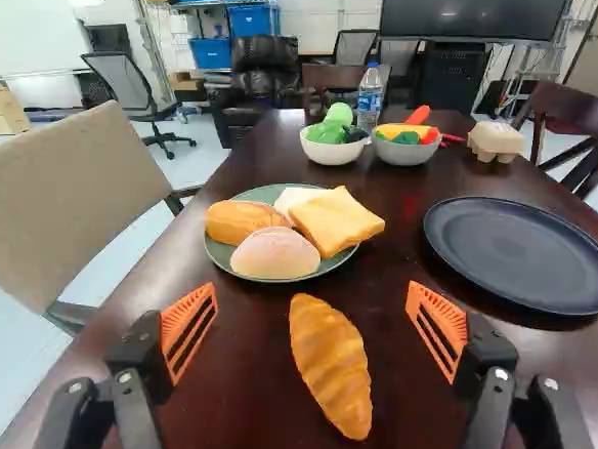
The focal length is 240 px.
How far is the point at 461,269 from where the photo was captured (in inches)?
12.46

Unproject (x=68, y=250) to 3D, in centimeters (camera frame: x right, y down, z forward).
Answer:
(-47.6, 5.5, 51.6)

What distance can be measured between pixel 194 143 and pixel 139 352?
328.1cm

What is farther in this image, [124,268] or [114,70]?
[114,70]

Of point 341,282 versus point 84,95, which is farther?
point 84,95

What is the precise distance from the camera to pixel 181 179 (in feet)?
7.55

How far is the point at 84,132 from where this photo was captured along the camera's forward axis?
54.8 cm

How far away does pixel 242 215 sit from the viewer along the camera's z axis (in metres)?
0.36

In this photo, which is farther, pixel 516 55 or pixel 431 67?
pixel 516 55

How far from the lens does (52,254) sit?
490 millimetres

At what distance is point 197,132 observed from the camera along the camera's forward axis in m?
3.40

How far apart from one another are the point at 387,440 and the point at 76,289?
1.71 meters

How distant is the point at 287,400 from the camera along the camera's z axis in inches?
8.38

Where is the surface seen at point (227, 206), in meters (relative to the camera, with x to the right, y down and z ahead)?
(-0.105, -0.026, 0.370)

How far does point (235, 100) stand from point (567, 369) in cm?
292.2

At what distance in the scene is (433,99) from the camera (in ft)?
9.46

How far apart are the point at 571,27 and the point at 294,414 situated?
202.01 inches

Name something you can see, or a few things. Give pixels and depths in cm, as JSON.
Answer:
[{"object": "green plate", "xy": [263, 195], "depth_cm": 49.3}, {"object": "dark wooden table", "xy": [231, 400], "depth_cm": 21.5}, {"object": "empty plate", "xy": [522, 253], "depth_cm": 34.5}, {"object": "croissant", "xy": [332, 369], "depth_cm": 19.7}]
